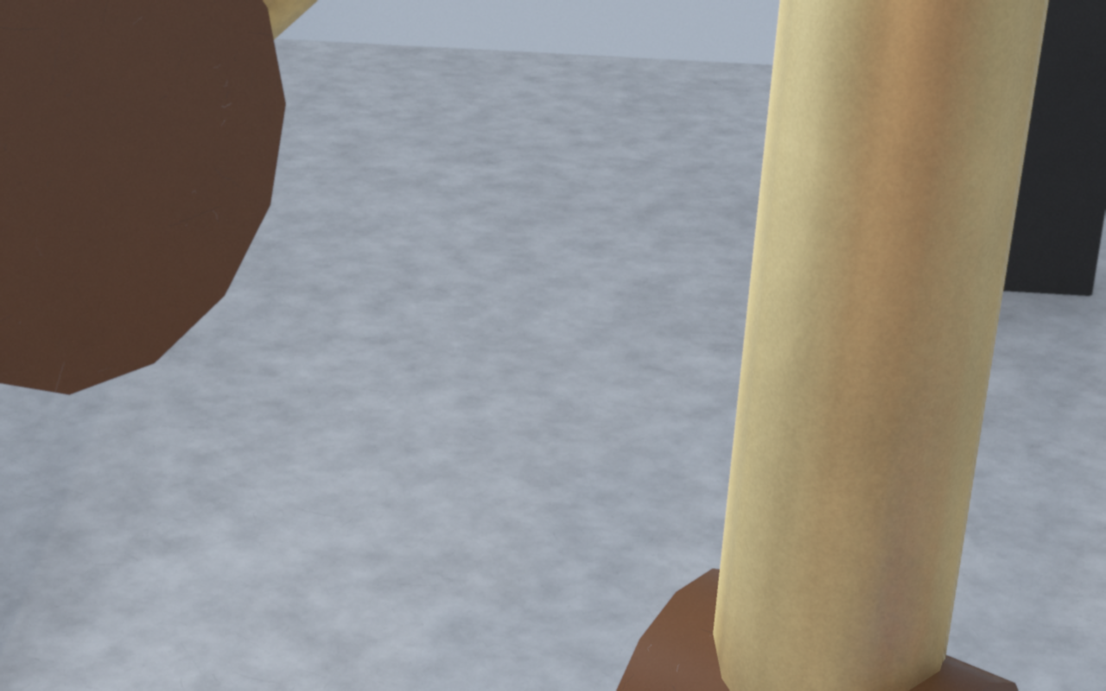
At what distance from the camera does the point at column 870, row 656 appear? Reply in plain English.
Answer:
Relative to the camera, the point at column 870, row 656 sits at a depth of 36 cm.
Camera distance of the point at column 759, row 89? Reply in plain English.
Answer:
The camera is separated from the point at column 759, row 89 by 457 cm.
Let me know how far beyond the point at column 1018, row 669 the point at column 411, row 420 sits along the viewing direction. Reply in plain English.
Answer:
From the camera, the point at column 411, row 420 is more distant than the point at column 1018, row 669 by 56 cm.
